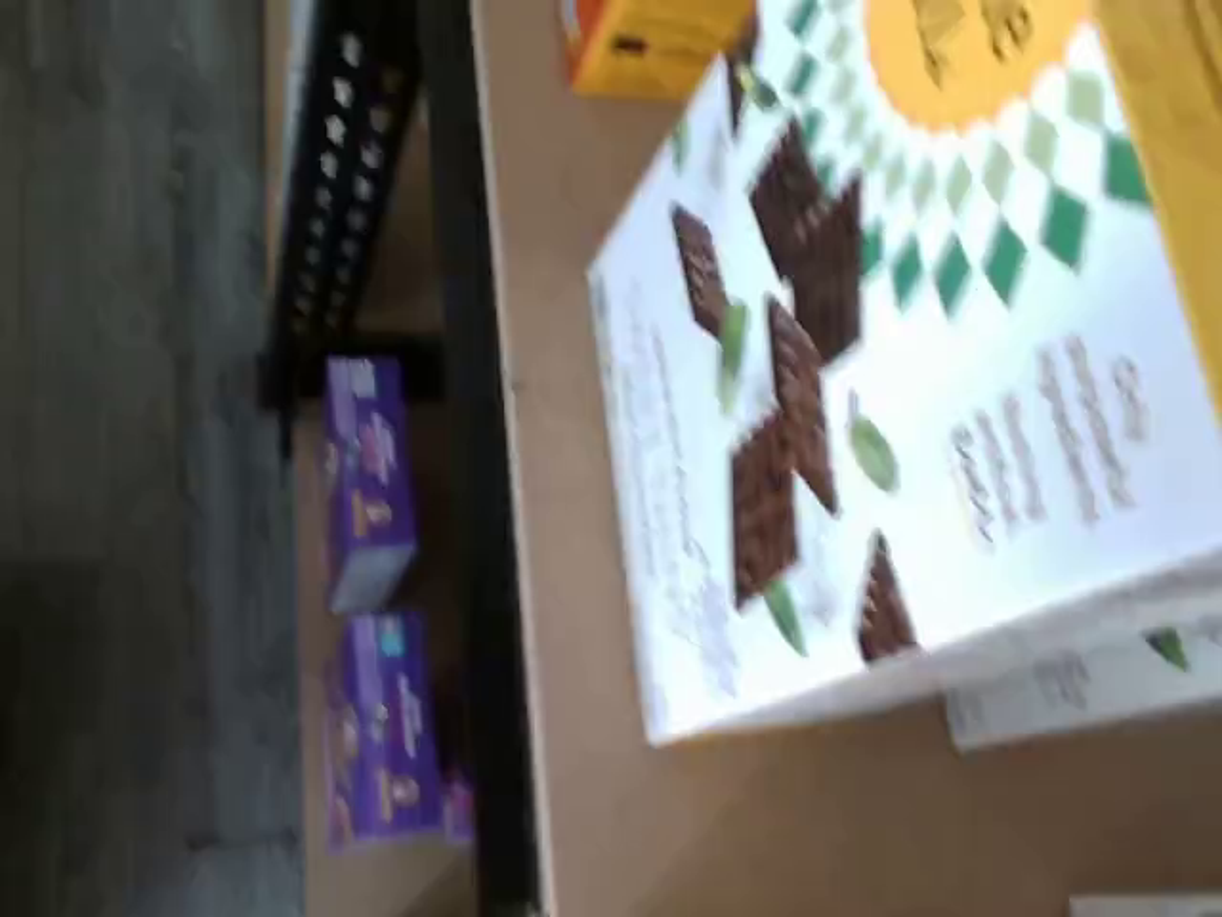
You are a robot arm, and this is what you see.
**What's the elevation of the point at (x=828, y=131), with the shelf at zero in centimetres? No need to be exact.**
14

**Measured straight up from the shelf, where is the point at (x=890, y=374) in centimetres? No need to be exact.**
14

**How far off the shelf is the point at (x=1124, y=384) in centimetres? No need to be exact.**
19

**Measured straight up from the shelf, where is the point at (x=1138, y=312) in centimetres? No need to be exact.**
19

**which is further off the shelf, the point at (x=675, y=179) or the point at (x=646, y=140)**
point at (x=675, y=179)

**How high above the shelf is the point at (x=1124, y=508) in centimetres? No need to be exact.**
18

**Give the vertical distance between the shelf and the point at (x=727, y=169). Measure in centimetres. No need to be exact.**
10

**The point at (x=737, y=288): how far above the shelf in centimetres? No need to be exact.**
9

